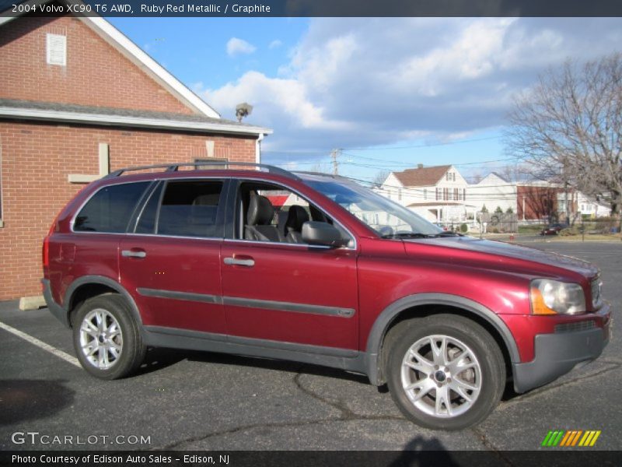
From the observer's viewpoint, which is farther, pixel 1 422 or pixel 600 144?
pixel 600 144

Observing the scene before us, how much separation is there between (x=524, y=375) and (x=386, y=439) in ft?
3.22

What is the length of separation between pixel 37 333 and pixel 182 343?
3.41m

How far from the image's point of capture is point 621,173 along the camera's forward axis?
40.3 m

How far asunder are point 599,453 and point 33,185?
9991mm

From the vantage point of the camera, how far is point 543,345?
340cm

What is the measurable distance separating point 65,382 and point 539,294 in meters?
4.02

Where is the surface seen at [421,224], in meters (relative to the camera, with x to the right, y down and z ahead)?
(0.98, -0.08, 4.77)

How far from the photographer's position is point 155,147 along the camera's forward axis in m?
11.3

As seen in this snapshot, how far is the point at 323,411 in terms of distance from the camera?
404 centimetres

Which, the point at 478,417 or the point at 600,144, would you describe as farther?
the point at 600,144

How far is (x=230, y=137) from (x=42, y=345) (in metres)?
7.01

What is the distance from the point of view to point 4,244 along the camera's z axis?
9859 millimetres

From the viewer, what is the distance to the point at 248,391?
4500 mm

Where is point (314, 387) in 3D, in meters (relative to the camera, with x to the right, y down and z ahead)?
(0.03, 1.32, 4.61)

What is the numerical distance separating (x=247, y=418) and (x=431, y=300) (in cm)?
159

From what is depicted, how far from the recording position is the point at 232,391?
14.8ft

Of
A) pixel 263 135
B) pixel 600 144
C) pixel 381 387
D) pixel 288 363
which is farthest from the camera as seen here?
pixel 600 144

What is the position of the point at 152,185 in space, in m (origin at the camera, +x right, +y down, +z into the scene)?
(-1.48, -0.44, 5.00)

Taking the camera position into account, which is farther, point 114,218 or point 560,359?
point 114,218

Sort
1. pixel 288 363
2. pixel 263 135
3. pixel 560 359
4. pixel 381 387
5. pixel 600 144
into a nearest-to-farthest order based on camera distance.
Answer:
pixel 560 359 → pixel 381 387 → pixel 288 363 → pixel 263 135 → pixel 600 144

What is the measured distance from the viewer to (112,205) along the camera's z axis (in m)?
5.15

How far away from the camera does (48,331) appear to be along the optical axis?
709 centimetres
